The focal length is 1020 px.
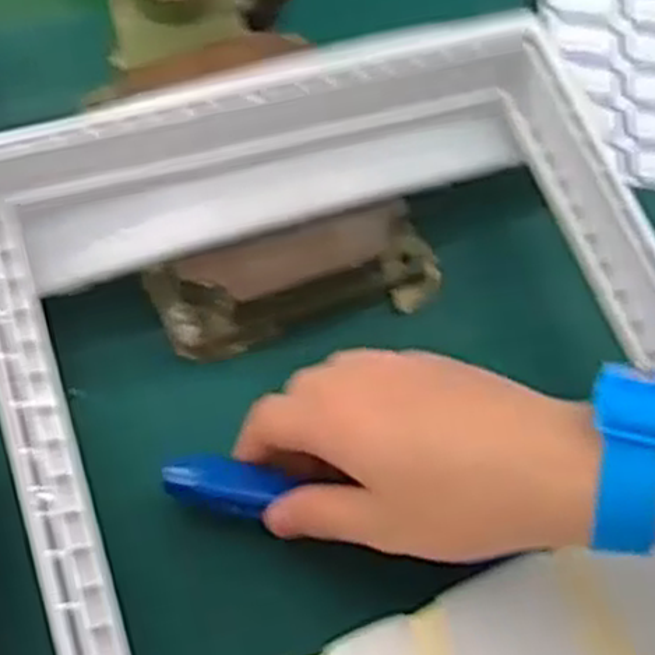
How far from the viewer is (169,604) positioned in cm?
39.1

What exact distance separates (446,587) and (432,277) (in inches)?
6.33

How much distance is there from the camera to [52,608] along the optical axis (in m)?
0.337

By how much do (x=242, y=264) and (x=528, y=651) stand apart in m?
0.201

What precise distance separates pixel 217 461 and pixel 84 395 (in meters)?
0.073

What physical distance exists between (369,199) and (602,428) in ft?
0.614

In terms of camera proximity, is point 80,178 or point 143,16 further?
point 143,16

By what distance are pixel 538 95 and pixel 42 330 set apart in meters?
0.241

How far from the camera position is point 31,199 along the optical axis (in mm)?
430

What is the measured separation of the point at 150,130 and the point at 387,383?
0.513 ft

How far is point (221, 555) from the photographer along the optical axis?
404 millimetres

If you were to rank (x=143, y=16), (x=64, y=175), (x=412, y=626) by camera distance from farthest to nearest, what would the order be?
(x=143, y=16)
(x=64, y=175)
(x=412, y=626)

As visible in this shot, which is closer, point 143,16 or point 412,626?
point 412,626

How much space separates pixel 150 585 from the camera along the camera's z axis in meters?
0.394

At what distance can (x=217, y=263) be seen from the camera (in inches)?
17.83

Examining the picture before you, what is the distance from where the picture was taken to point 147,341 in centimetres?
46.8

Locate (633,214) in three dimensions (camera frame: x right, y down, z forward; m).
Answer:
(0.127, -0.046, 0.441)

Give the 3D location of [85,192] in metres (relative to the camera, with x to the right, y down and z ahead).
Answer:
(-0.104, -0.058, 0.438)

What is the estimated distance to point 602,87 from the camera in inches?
21.90

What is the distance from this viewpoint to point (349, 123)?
47.1cm

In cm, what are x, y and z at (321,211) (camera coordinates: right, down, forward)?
(-0.3, -5.2, 47.0)

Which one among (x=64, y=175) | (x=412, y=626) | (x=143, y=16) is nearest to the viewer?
(x=412, y=626)
